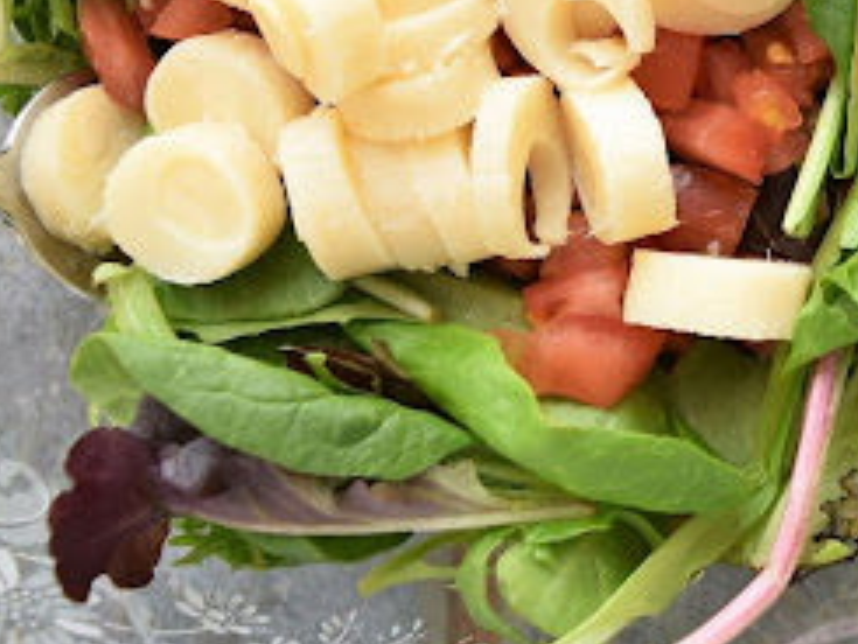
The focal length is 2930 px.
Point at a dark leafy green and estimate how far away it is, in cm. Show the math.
Pixel: (278, 411)
Edge pixels: (78, 351), (457, 453)
Apparent size = √((457 - 78)² + (453 - 351)²) = 392 px
True size ≈ 5.5 cm
Depth = focal length · true size / apparent size = 2930 · 5.5 / 392 = 41.1 cm
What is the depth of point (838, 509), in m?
0.432
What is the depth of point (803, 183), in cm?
42.5
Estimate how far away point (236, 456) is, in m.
0.420
